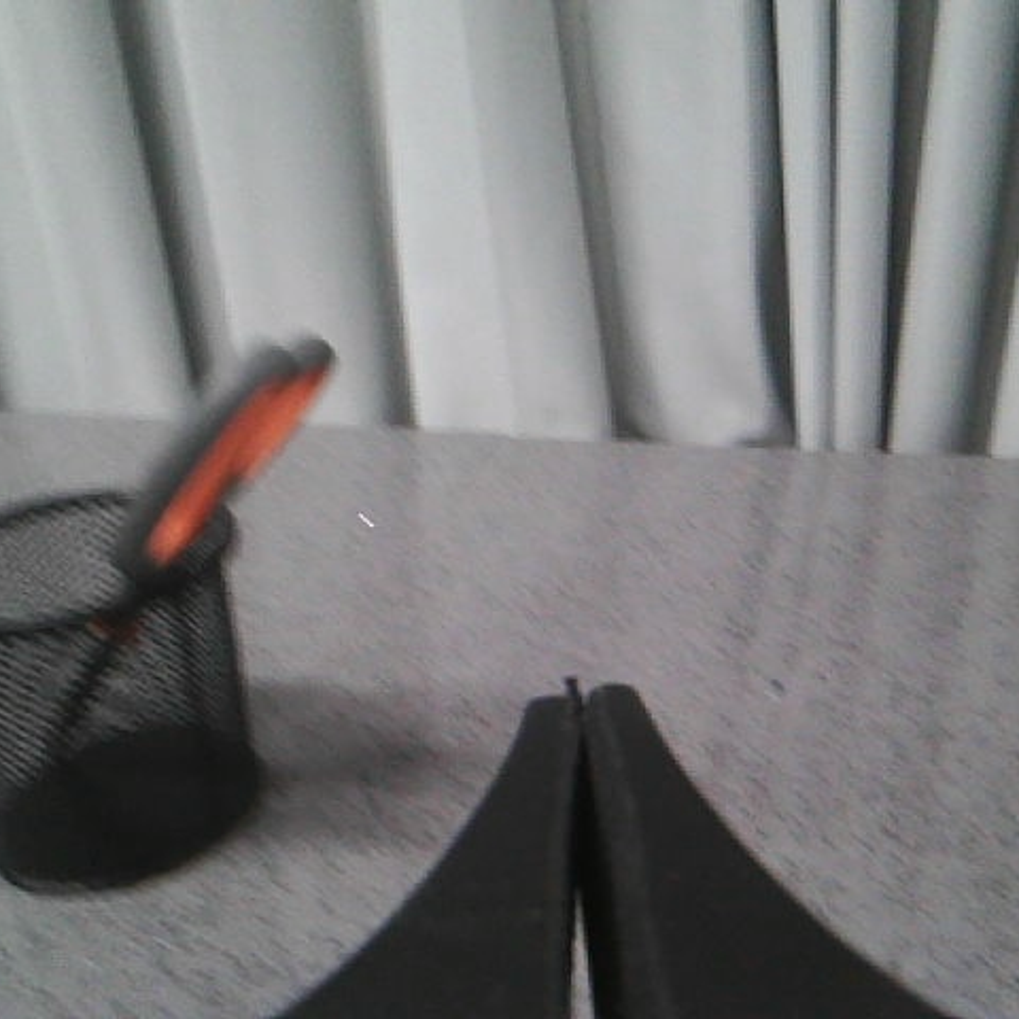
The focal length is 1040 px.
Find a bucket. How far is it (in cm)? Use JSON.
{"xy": [96, 693], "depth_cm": 28.3}
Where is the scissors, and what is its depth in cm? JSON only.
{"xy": [221, 457], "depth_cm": 24.3}
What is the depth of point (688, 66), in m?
0.59
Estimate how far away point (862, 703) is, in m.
0.39
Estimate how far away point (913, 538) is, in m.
0.51
